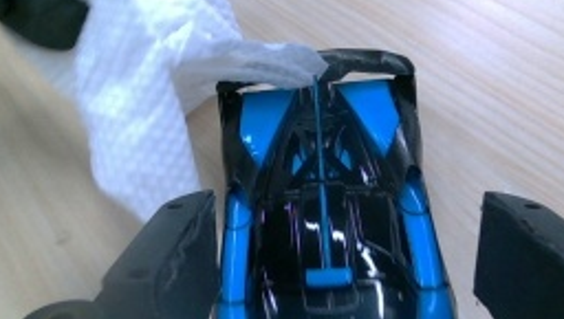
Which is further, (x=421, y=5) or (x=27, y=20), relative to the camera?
(x=421, y=5)

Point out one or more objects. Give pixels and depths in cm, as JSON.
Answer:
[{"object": "toy car", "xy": [335, 309], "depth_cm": 11.8}]

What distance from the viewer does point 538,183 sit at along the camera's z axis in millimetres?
165

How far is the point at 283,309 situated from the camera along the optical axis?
121 mm

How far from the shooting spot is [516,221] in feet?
0.24

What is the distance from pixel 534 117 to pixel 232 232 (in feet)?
0.42

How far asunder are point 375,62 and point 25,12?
10.9 cm

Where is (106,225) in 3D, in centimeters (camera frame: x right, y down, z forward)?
(-6.4, 2.5, 17.8)

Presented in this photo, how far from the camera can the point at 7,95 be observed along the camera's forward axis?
0.23 m

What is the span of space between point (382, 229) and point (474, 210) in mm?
52

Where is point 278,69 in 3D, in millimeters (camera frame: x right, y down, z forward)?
(-1, -30, 165)

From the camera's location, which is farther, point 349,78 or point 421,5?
point 421,5

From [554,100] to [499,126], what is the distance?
0.03 meters

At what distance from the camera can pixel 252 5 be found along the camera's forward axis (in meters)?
0.26

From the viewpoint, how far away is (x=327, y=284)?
120mm

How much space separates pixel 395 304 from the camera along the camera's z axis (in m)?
0.12

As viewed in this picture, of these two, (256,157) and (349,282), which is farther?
(256,157)

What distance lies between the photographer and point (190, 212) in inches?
3.00
